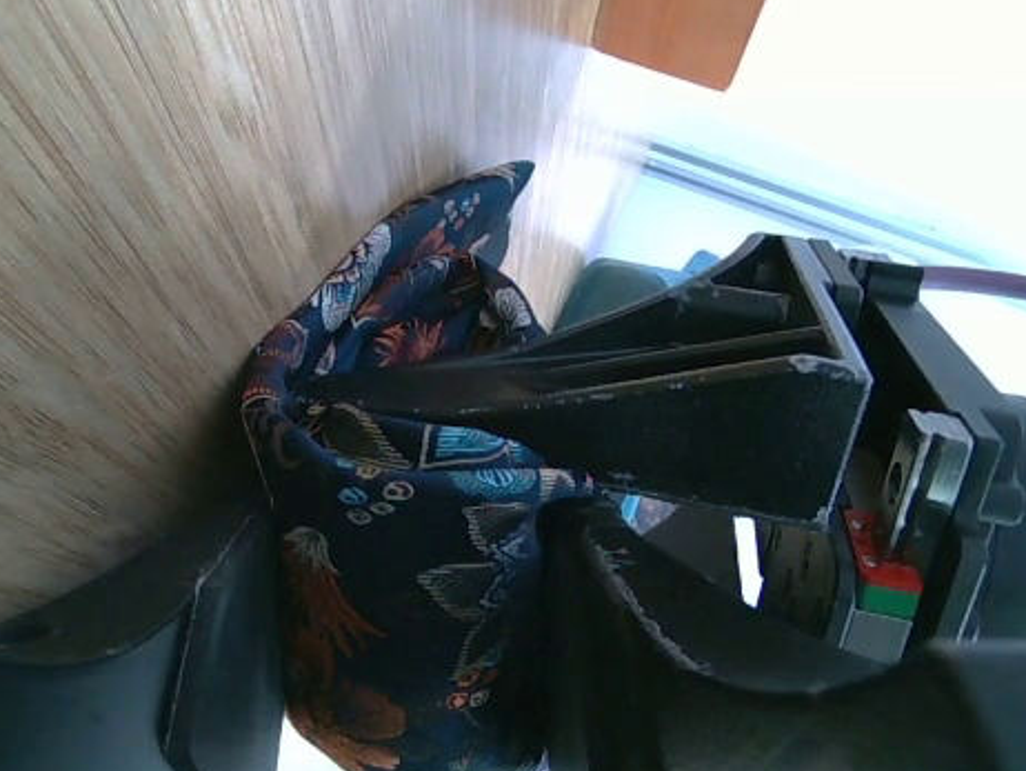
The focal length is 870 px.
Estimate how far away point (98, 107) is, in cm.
7.2
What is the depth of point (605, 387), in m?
0.123
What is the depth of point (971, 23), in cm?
60.9
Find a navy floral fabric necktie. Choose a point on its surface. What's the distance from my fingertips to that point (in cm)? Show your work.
Where the fingertips would meet: at (413, 477), depth ~ 14.9 cm
Navy floral fabric necktie: at (409, 578), depth ~ 10.9 cm
Ahead = object depth - fingertip depth = 10.9 - 14.9 = -4.0 cm
Right of the fingertips ~ 0.0 cm
Down from the fingertips ~ 0.8 cm
Total distance = sqrt(ahead**2 + right**2 + down**2) = sqrt((-4.0)**2 + 0.0**2 + 0.8**2) = 4.1 cm
